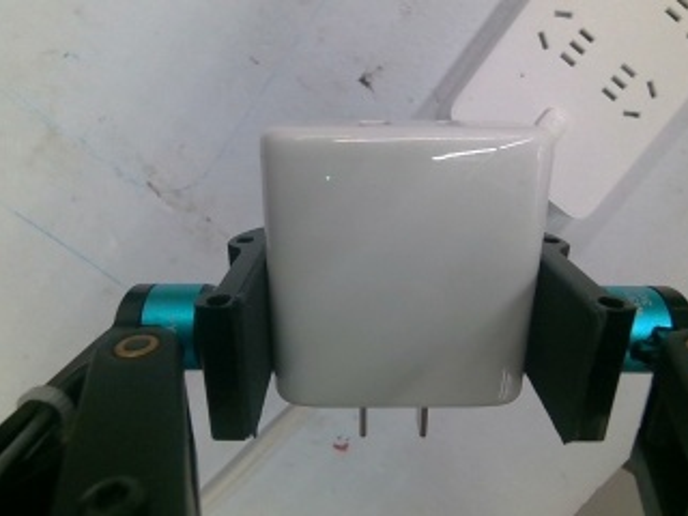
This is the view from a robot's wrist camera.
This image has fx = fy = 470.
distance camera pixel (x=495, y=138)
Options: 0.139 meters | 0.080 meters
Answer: 0.080 meters
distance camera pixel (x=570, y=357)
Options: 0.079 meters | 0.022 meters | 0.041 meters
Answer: 0.079 meters
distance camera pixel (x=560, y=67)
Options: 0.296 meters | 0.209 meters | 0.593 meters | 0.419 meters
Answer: 0.209 meters
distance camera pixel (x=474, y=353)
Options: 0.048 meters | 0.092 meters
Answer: 0.092 meters
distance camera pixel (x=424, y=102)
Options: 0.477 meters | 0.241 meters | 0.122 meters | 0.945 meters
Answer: 0.241 meters
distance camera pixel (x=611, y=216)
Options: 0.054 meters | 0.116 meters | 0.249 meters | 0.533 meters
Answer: 0.249 meters
